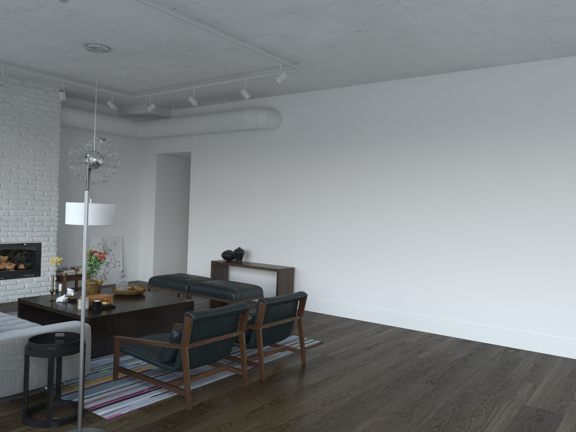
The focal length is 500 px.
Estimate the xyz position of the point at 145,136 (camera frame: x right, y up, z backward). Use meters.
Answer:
(-2.57, 1.44, -9.04)

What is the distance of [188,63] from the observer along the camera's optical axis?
615cm

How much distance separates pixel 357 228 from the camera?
6.85 meters

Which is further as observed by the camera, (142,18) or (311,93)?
(311,93)

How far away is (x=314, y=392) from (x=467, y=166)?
3.41 m

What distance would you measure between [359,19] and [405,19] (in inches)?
16.2

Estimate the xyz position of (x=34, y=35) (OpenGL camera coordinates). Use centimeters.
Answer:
(-270, 192, -531)

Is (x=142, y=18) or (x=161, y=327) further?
(x=161, y=327)

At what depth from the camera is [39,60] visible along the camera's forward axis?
6.24 meters

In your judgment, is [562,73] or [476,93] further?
[476,93]

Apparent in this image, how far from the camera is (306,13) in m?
4.45

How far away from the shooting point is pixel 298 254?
7.44 meters

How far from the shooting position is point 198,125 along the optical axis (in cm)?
813

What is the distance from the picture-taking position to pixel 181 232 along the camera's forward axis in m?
9.98

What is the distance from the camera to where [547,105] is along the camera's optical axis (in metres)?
5.48

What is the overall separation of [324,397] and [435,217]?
10.1 ft

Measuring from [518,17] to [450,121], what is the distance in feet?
6.05

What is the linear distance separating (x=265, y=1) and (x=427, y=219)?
3374mm

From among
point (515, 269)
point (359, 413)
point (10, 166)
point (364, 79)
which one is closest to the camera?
point (359, 413)

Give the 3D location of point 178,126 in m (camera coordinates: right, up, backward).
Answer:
(-1.84, 1.50, -8.40)

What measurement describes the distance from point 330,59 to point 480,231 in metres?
2.67

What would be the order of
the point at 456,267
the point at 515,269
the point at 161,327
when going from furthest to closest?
1. the point at 456,267
2. the point at 515,269
3. the point at 161,327

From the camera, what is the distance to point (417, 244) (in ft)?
20.8
